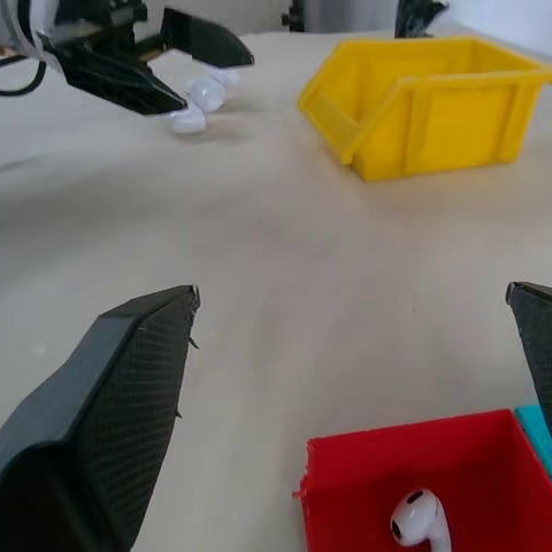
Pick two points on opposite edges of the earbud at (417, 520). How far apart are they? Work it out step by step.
True size ~ 1.7 cm
Edge pixels: (391, 520), (445, 520)
Size in pixels = 445 - 391 = 54 px
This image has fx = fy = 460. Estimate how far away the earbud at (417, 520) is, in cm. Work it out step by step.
Distance from the camera = focal length * true size / size in pixels = 460 * 1.7 / 54 = 14.5 cm
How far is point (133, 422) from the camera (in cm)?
6.8
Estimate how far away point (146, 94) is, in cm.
26.8
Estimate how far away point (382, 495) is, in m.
0.157
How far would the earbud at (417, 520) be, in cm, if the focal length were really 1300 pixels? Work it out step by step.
Distance from the camera = focal length * true size / size in pixels = 1300 * 1.7 / 54 = 40.9 cm
